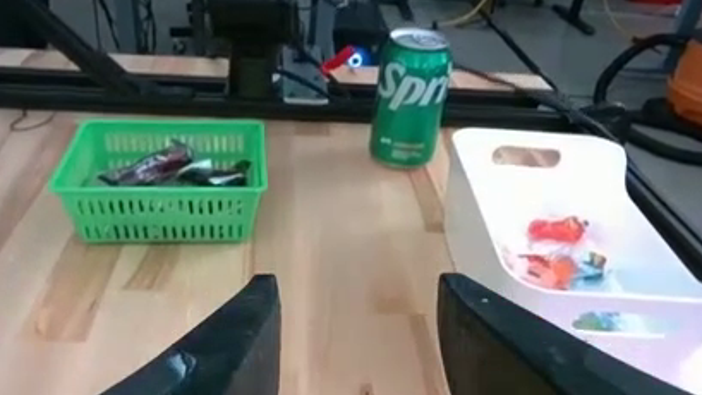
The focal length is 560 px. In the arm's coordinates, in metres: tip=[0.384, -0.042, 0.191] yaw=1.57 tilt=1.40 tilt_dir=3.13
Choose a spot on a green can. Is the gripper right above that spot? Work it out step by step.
Green can: at (412, 98)
Where the gripper would land: below the picture
Offset right in the picture ≈ 0.080 m
Offset up in the picture ≈ 0.396 m
Picture right, in the arm's axes = (cos(yaw), sin(yaw)) = (cos(1.57), sin(1.57)) = (0.001, 1.000)
Picture up, in the arm's axes = (-sin(yaw), cos(yaw)) = (-1.000, 0.001)
Move = offset right × picture right + offset up × picture up = 0.080 × (0.001, 1.000) + 0.396 × (-1.000, 0.001) = (-0.396, 0.080) m
Goal = tip + move = (0.384, -0.042) + (-0.396, 0.080) = (-0.012, 0.038) m
Distance to move = √((-0.396)² + 0.080²) = 0.404 m
Lined up (within 0.02 m)? 0.404 ≥ 0.02, so no
